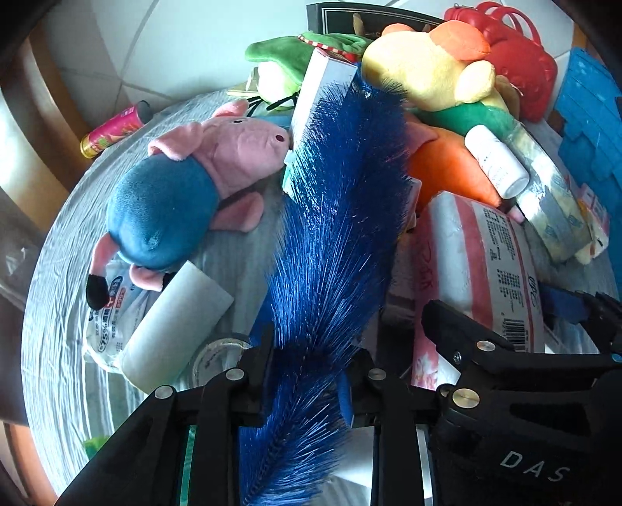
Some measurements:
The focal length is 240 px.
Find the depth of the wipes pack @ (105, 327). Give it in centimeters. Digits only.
15.3
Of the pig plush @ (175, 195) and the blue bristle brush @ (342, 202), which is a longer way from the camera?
pig plush
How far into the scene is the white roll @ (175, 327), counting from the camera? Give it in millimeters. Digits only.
141
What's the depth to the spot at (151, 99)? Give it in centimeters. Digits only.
39.6
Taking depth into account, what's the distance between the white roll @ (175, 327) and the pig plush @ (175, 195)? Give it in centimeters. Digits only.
9.4
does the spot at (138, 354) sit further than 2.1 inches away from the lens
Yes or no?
yes
